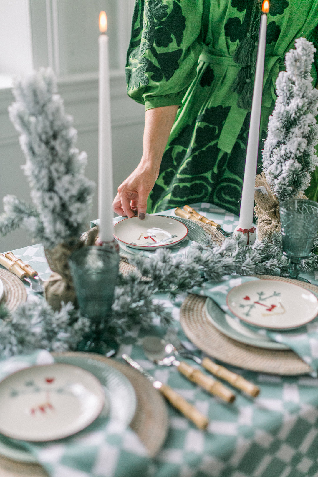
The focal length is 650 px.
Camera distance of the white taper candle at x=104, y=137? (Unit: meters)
~0.966 meters.
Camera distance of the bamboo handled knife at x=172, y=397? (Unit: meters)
~0.890 meters.
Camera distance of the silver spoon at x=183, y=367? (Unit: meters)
~0.938 meters.
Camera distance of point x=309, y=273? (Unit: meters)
~1.250 meters.
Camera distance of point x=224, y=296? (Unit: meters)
~1.090 meters.
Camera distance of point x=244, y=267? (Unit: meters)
~1.172 meters.
